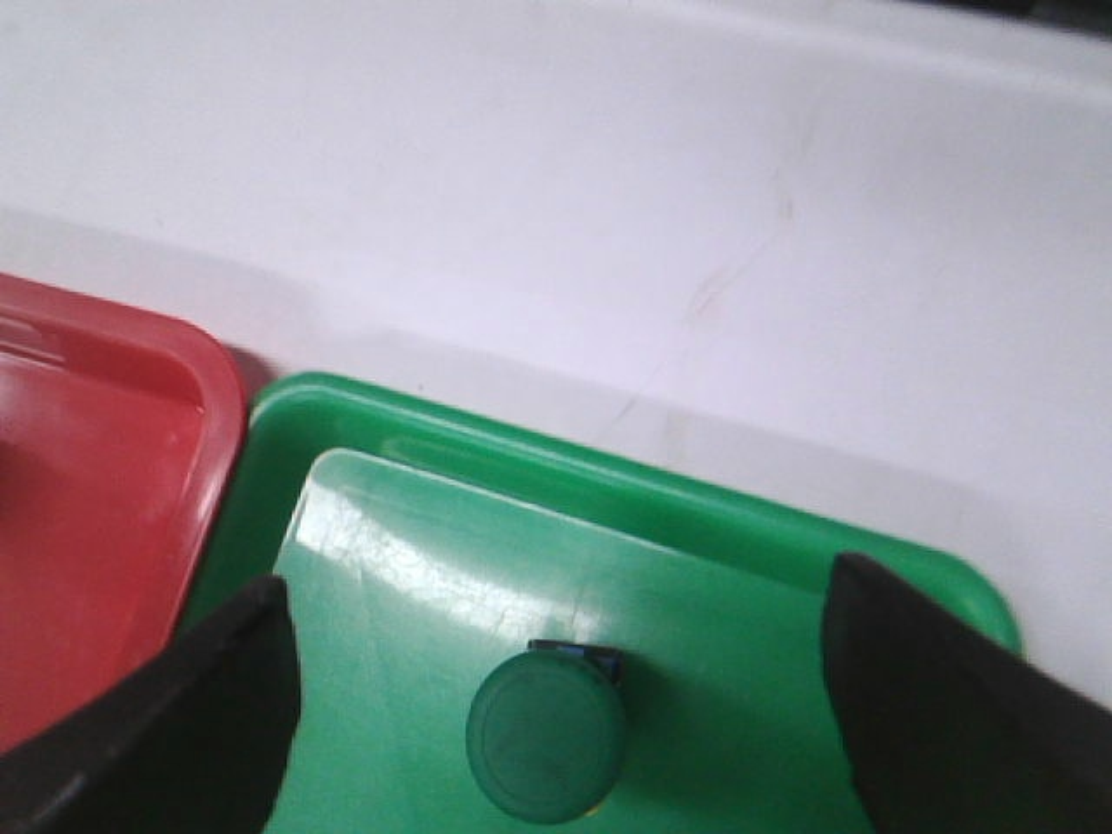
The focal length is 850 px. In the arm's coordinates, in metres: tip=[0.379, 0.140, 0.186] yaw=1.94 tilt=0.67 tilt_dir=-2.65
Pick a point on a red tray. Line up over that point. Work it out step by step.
Red tray: pixel (122, 400)
Where the gripper would land: (624, 648)
Gap right in the image ≈ -0.177 m
Gap up in the image ≈ 0.091 m
Image right, in the arm's axes = (cos(yaw), sin(yaw)) = (cos(1.94), sin(1.94)) = (-0.361, 0.933)
Image up, in the arm's axes = (-sin(yaw), cos(yaw)) = (-0.933, -0.361)
Move = gap right * image right + gap up * image up = -0.177 * (-0.361, 0.933) + 0.091 * (-0.933, -0.361) = (-0.021, -0.198) m
New position = tip + move = (0.379, 0.140) + (-0.021, -0.198) = (0.358, -0.058) m
Length of the move = sqrt((-0.021)^2 + (-0.198)^2) = 0.199 m
Lined up before moving (within 0.02 m)? 0.199 >= 0.02, so no
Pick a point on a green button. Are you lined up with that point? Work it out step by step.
Green button: pixel (546, 721)
Where the gripper would land: (624, 648)
Gap right in the image ≈ -0.016 m
Gap up in the image ≈ -0.016 m
Image right, in the arm's axes = (cos(yaw), sin(yaw)) = (cos(1.94), sin(1.94)) = (-0.361, 0.933)
Image up, in the arm's axes = (-sin(yaw), cos(yaw)) = (-0.933, -0.361)
Move = gap right * image right + gap up * image up = -0.016 * (-0.361, 0.933) + (-0.016) * (-0.933, -0.361) = (0.021, -0.009) m
New position = tip + move = (0.379, 0.140) + (0.021, -0.009) = (0.400, 0.131) m
Length of the move = sqrt(0.021^2 + (-0.009)^2) = 0.023 m
Lined up (within 0.02 m)? 0.023 >= 0.02, so no
